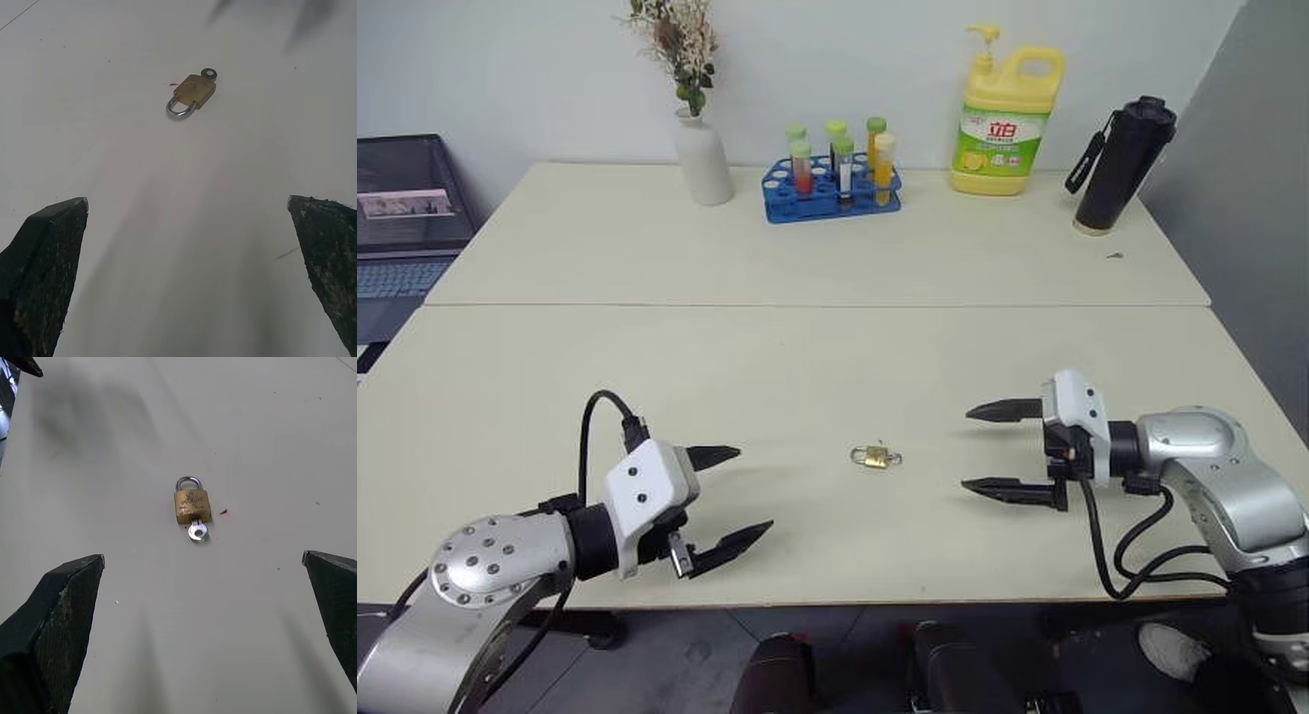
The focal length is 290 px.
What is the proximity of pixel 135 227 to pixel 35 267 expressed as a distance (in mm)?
115

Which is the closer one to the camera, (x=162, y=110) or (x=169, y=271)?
(x=169, y=271)

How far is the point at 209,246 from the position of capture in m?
0.164

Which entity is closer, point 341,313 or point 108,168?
point 341,313

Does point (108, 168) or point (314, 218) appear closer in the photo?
point (314, 218)

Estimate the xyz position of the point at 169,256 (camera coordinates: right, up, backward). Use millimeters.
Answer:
(-5, -44, -164)

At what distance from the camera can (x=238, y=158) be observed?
0.194 meters

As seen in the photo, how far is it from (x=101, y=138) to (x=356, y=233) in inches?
7.01

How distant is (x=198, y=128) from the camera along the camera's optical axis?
21.1 centimetres

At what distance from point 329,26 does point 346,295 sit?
262mm

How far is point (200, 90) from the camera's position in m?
0.220

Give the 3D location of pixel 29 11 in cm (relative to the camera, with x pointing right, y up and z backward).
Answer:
(-17.9, 20.1, -34.3)

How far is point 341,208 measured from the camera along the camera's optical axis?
0.084m

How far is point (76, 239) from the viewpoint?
0.294ft

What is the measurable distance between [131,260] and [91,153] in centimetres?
8.5

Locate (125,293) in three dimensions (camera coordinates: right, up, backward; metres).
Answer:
(-0.028, -0.061, -0.155)

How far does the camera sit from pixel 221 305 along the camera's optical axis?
146 millimetres

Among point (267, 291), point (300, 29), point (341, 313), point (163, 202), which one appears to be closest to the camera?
point (341, 313)

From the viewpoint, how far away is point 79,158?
20.5 cm

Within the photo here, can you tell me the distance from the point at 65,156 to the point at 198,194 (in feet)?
0.326

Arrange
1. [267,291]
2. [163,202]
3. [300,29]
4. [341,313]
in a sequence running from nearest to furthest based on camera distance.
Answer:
[341,313] < [267,291] < [163,202] < [300,29]

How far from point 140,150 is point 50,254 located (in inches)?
5.59

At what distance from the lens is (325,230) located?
83 mm
